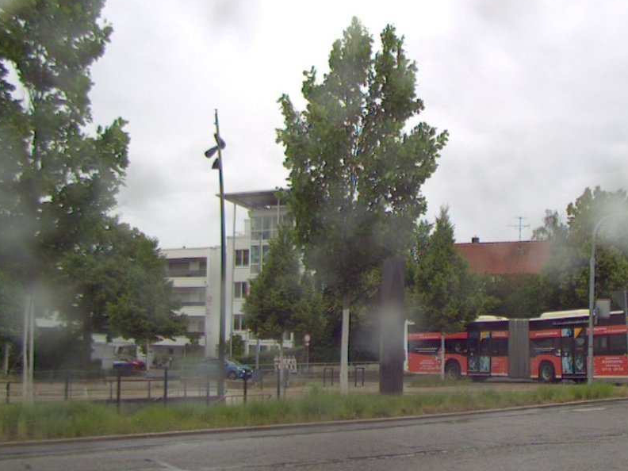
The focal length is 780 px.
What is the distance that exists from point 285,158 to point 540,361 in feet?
72.1

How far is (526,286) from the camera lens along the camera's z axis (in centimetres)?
5269

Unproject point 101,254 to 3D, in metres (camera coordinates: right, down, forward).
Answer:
(-17.13, 1.61, 65.09)

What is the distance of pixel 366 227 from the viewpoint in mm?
16377

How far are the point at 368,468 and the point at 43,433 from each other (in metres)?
5.24

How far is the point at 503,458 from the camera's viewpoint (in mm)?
8833

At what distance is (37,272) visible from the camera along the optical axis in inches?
513

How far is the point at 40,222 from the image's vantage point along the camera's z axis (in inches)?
491

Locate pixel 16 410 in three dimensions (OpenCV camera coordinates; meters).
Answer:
(-4.35, 2.47, 11.55)

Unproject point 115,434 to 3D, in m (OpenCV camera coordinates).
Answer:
(-2.84, 2.75, 11.16)

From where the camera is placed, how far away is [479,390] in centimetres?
1645

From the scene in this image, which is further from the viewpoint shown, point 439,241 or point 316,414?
point 439,241

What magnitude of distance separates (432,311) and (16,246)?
912 inches

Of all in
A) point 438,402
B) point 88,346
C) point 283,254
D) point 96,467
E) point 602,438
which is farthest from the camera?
point 88,346

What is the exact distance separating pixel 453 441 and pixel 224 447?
312 cm

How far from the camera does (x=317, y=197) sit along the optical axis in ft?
53.4

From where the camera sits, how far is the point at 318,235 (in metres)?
16.6

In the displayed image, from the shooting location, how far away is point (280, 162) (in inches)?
628

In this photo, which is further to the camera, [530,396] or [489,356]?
[489,356]

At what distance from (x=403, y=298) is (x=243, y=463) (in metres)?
27.3

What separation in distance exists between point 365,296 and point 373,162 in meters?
42.4

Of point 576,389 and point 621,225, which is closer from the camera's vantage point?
point 576,389

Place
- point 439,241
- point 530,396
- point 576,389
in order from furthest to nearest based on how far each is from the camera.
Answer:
point 439,241, point 576,389, point 530,396
